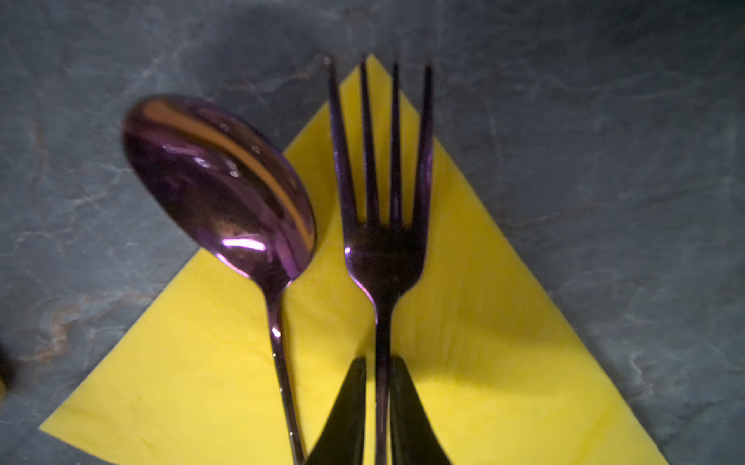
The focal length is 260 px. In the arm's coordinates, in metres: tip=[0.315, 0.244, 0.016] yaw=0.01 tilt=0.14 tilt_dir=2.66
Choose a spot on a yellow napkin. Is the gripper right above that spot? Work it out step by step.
Yellow napkin: at (179, 398)
Going straight down, the gripper lands at: (374, 372)
Offset right in the picture ≈ -0.086 m
Offset up in the picture ≈ -0.028 m
Picture right, in the arm's axes = (cos(yaw), sin(yaw)) = (cos(0.01), sin(0.01)) = (1.000, 0.010)
Picture up, in the arm's axes = (-sin(yaw), cos(yaw)) = (-0.010, 1.000)
Move = offset right × picture right + offset up × picture up = -0.086 × (1.000, 0.010) + (-0.028) × (-0.010, 1.000) = (-0.086, -0.029) m
Target = tip + move = (0.315, 0.244) + (-0.086, -0.029) = (0.229, 0.215) m
Length of the move = √((-0.086)² + (-0.029)²) = 0.091 m
Lined up (within 0.02 m)? 0.091 ≥ 0.02, so no
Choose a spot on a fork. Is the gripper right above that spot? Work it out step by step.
Fork: at (384, 249)
Going straight down, the gripper lands at: (374, 372)
Offset right in the picture ≈ 0.003 m
Offset up in the picture ≈ 0.049 m
Picture right, in the arm's axes = (cos(yaw), sin(yaw)) = (cos(0.01), sin(0.01)) = (1.000, 0.010)
Picture up, in the arm's axes = (-sin(yaw), cos(yaw)) = (-0.010, 1.000)
Move = offset right × picture right + offset up × picture up = 0.003 × (1.000, 0.010) + 0.049 × (-0.010, 1.000) = (0.003, 0.049) m
Target = tip + move = (0.315, 0.244) + (0.003, 0.049) = (0.318, 0.293) m
Length of the move = √(0.003² + 0.049²) = 0.049 m
Lined up (within 0.02 m)? 0.049 ≥ 0.02, so no
